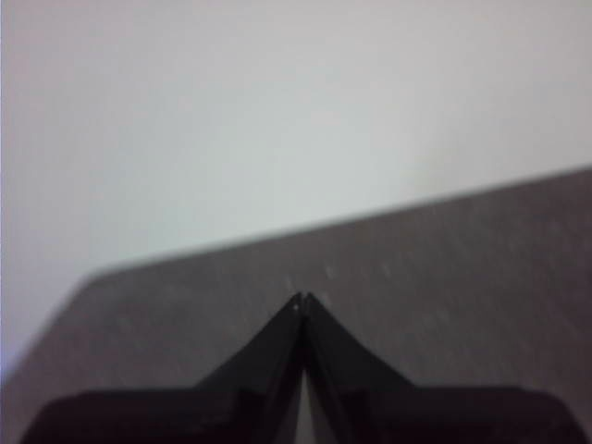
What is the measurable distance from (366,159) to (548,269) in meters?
0.348

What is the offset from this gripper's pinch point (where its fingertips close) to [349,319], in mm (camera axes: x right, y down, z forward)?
(57, 93, 386)

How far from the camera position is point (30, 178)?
0.712 metres

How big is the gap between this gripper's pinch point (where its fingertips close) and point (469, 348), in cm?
36.4

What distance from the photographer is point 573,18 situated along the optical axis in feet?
2.307

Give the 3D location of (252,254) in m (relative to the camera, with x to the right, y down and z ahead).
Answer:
(-0.091, 0.057, 0.745)

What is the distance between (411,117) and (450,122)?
0.240 ft

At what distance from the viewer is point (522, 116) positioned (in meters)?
0.764

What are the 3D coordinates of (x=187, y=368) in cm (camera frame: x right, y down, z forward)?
(-13.5, 17.0, 49.1)

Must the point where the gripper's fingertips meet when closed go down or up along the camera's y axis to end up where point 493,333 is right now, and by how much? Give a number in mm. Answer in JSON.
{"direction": "down", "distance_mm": 91}

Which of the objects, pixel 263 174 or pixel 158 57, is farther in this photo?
pixel 263 174

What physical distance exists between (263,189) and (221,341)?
320 millimetres

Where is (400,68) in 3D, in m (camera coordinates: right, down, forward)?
(0.162, -0.258, 0.706)

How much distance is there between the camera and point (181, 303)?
0.630m

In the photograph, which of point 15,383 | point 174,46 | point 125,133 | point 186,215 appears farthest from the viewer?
point 186,215

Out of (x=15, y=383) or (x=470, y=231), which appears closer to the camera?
(x=15, y=383)

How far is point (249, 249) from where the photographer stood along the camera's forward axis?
76.9cm

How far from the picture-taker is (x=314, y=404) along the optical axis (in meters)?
0.105

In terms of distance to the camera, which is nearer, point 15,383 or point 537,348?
point 537,348

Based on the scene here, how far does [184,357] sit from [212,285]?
16.7 centimetres

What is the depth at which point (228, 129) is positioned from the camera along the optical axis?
71.3 centimetres

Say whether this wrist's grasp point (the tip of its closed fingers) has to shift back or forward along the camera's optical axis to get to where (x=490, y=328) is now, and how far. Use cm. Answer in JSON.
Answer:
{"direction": "forward", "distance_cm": 32.4}

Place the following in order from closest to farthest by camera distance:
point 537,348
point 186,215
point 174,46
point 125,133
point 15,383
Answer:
point 537,348, point 15,383, point 174,46, point 125,133, point 186,215

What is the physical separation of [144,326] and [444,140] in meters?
0.590

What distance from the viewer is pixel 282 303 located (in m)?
0.579

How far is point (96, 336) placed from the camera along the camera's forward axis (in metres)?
0.593

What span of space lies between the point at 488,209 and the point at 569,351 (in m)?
0.361
